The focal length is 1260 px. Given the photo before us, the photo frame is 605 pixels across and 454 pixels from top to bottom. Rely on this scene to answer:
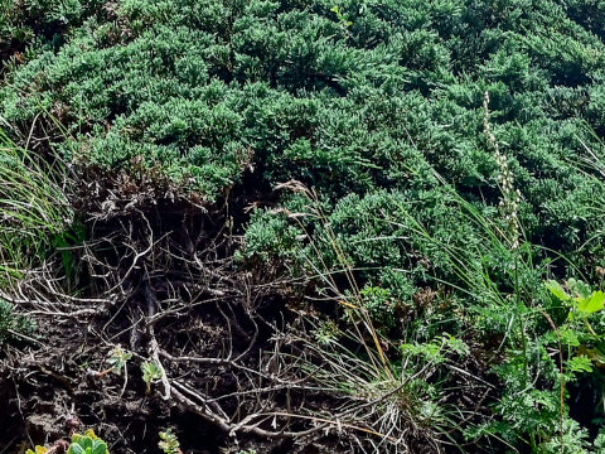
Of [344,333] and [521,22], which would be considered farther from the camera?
[521,22]

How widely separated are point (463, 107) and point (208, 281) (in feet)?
5.00

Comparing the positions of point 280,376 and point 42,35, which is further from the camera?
point 42,35

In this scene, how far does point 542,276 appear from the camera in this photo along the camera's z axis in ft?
15.7

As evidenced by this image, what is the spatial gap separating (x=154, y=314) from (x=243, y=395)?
0.46 meters

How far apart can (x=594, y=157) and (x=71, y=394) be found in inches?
93.8

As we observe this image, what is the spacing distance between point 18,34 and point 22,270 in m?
1.86

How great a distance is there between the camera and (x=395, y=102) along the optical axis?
215 inches

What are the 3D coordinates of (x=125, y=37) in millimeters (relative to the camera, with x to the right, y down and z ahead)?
(-856, -917, 6042)

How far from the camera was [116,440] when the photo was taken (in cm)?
426

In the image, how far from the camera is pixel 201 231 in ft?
16.2

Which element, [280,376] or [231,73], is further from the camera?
[231,73]

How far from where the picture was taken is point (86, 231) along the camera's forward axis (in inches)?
198

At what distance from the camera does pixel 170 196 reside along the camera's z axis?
4.87 meters

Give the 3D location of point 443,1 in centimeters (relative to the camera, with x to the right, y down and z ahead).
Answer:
(70, -112, 625)

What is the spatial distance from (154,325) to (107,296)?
24 centimetres

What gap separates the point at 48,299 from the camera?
474 cm

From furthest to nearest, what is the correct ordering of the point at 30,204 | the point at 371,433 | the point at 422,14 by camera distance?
the point at 422,14 > the point at 30,204 > the point at 371,433

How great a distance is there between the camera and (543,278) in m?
4.79

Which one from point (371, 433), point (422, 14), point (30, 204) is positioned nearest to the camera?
point (371, 433)

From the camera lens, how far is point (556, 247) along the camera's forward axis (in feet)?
16.4

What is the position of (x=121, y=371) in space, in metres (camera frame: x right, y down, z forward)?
(-0.63, 0.50, 4.39)

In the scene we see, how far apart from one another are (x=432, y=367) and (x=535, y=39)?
2.13m
